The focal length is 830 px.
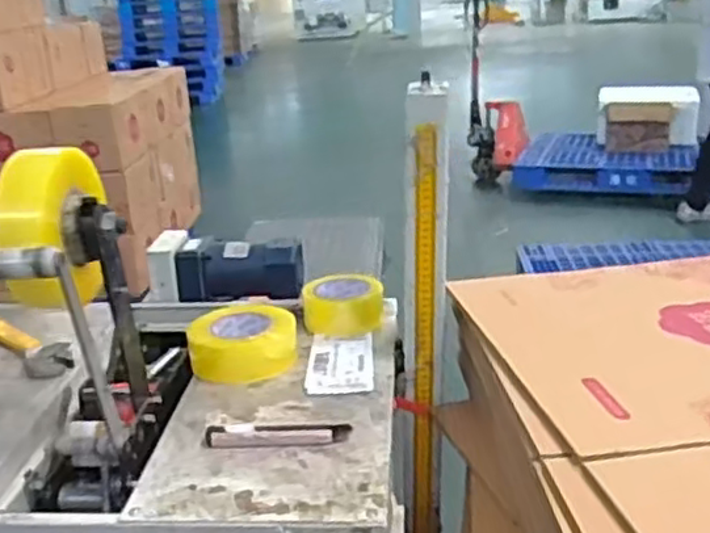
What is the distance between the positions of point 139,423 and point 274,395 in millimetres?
161

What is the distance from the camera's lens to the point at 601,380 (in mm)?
832

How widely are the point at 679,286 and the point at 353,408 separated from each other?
0.440 metres

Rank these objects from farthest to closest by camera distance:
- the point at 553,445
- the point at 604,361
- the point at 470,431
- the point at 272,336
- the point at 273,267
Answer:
the point at 273,267, the point at 272,336, the point at 470,431, the point at 604,361, the point at 553,445

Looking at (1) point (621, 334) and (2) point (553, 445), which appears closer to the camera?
(2) point (553, 445)

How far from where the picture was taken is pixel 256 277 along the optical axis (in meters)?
1.283

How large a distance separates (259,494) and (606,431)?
0.334 metres

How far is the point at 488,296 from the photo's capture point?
104.6 cm

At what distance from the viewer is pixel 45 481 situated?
3.079 feet

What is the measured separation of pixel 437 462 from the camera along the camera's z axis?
3.624ft

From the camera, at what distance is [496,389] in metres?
0.875

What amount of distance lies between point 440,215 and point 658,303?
28.3cm

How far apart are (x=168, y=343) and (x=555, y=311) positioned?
0.608 meters

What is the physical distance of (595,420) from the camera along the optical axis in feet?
2.495

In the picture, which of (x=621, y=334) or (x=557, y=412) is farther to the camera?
(x=621, y=334)

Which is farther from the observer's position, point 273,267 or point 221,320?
point 273,267

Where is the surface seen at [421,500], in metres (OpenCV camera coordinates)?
(0.091, 0.318, 1.131)

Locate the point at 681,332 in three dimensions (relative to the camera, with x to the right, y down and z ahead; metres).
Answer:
(0.363, 0.074, 0.930)

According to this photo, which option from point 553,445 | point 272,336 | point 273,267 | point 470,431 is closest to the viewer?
point 553,445

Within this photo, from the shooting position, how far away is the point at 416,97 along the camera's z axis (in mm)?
972

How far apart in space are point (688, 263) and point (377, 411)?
0.477m

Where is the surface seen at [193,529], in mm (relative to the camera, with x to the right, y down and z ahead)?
(-156, 254, 802)

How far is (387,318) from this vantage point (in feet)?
3.817
